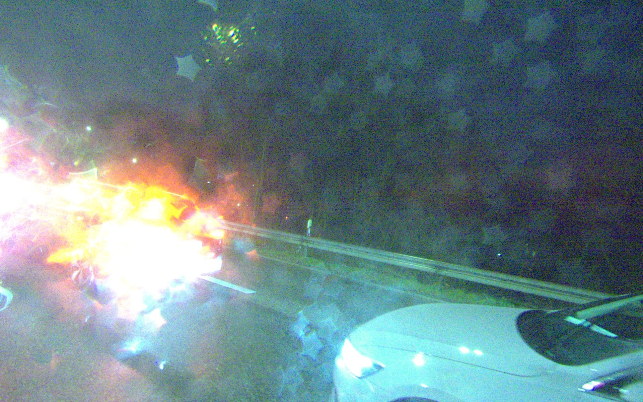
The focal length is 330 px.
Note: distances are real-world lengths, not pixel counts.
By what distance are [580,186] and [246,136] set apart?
1411 centimetres

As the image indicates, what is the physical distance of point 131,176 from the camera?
22.5 metres

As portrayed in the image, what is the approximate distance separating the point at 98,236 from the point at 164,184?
20796mm

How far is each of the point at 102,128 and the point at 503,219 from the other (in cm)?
3771

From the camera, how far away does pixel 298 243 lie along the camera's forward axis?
10.1 m

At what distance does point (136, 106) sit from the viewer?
34.0 m

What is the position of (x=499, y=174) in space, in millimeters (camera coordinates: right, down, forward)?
(14713, -2855, 27528)

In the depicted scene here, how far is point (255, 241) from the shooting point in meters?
12.6

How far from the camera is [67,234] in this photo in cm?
480

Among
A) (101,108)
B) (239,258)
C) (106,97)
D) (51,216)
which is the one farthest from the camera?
(106,97)

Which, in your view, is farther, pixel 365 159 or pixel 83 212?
pixel 365 159

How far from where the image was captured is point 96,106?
1586 inches

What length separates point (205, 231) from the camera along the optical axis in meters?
4.89

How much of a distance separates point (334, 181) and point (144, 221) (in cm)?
1158

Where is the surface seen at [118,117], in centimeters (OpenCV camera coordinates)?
(-2125, -928, 3434)

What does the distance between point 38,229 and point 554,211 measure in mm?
14300

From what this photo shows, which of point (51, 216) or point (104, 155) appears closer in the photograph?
point (51, 216)

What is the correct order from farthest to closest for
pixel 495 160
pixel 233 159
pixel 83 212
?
pixel 495 160 > pixel 233 159 > pixel 83 212

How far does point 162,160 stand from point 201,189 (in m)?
5.10

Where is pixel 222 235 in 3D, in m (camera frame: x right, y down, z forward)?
(-1.59, 0.39, 5.22)

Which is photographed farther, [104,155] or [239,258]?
[104,155]

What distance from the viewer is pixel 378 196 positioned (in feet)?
42.3

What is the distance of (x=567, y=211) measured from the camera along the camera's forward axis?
11946mm
